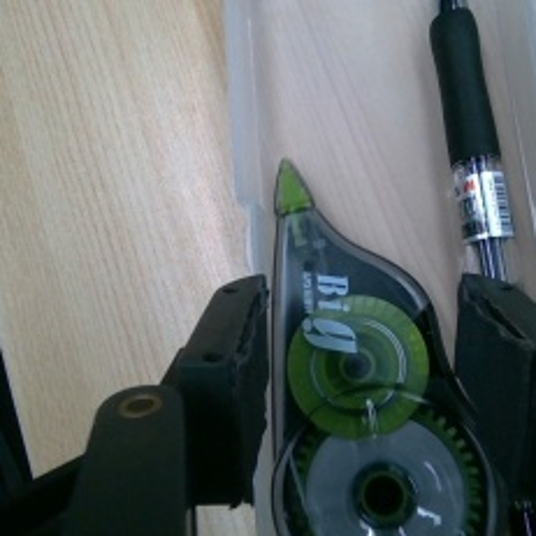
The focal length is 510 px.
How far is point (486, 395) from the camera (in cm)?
8.3
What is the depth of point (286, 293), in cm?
9.4
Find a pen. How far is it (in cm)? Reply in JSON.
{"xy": [476, 182], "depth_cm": 11.6}
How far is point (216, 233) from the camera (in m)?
0.133
